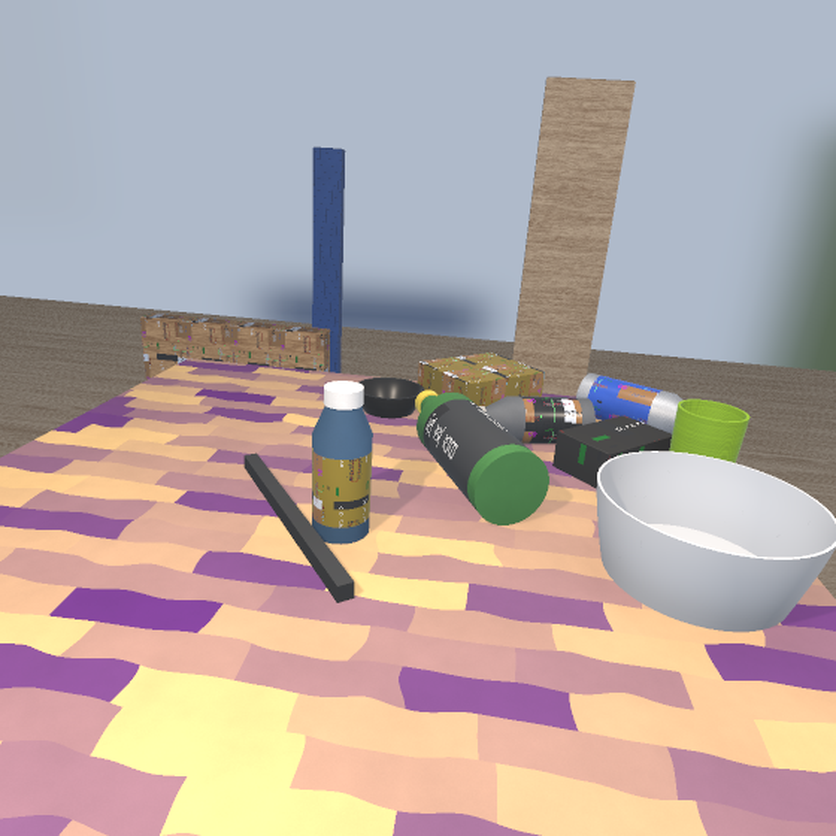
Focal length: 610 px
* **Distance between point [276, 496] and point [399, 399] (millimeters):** 248
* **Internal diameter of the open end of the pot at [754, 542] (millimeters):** 160
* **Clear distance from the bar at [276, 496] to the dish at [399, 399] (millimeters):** 178
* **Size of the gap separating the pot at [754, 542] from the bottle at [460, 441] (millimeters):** 44
